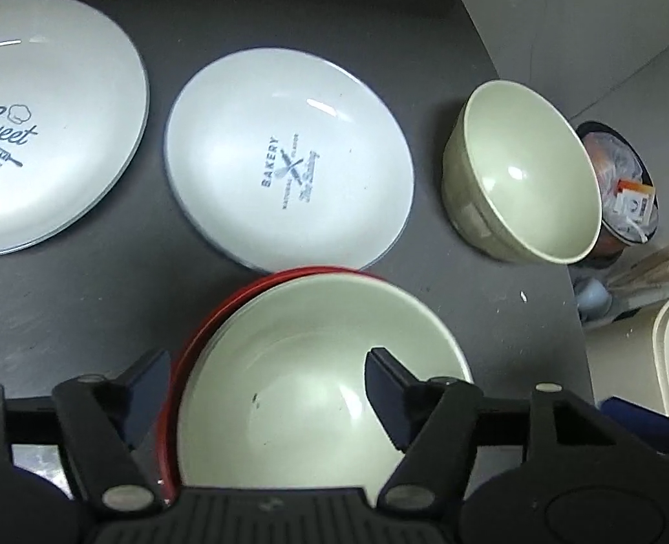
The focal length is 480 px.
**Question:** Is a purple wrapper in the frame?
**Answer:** No.

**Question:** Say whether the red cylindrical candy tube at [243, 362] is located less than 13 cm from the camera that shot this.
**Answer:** Not in frame.

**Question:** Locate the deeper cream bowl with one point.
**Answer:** [524, 178]

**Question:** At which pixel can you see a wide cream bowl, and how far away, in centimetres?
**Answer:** [312, 380], 28.3 cm

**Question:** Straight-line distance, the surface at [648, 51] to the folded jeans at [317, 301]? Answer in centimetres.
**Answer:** Can't see any folded jeans.

